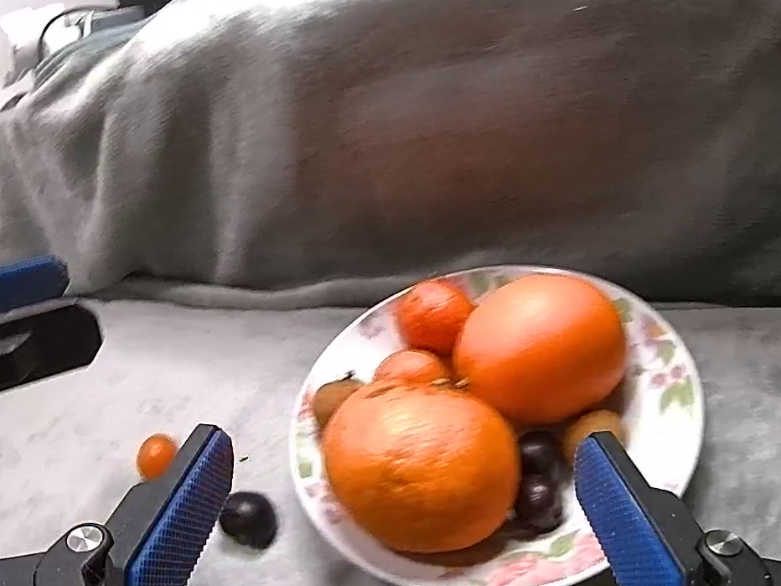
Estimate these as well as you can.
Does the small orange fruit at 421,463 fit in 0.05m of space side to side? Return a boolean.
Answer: false
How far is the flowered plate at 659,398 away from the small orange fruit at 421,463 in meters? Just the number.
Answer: 0.113
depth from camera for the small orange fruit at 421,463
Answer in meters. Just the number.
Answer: 0.152
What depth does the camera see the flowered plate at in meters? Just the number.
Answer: 0.197
